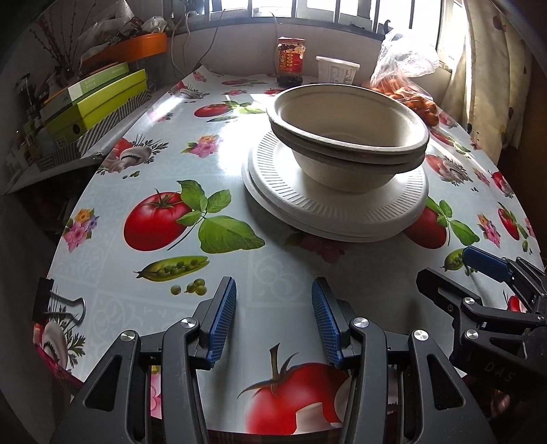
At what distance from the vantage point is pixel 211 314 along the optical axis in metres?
0.086

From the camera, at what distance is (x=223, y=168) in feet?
0.680

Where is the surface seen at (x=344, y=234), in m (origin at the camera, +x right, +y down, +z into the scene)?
(0.050, 0.004, 0.138)

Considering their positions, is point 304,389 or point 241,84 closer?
point 304,389

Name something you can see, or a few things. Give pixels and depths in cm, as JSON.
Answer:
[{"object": "worktop", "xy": [274, 294], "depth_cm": 12.8}, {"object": "plates", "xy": [335, 205], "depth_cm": 15.3}]

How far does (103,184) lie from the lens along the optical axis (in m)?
0.195

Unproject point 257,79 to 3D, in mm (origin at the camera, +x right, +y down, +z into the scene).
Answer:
(-41, -438, 500)

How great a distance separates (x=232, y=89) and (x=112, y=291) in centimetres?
49.1

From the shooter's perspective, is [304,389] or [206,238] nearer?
[304,389]

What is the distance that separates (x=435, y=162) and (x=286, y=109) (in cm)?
26.3

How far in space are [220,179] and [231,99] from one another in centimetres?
27.1

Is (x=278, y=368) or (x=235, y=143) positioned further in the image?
(x=235, y=143)

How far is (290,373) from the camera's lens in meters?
0.097

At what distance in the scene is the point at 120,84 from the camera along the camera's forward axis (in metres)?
0.312

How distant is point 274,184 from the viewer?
0.163 metres

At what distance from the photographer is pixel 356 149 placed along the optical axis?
103mm

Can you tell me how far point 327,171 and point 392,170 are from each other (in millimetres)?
46

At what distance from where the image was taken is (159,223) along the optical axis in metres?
0.162
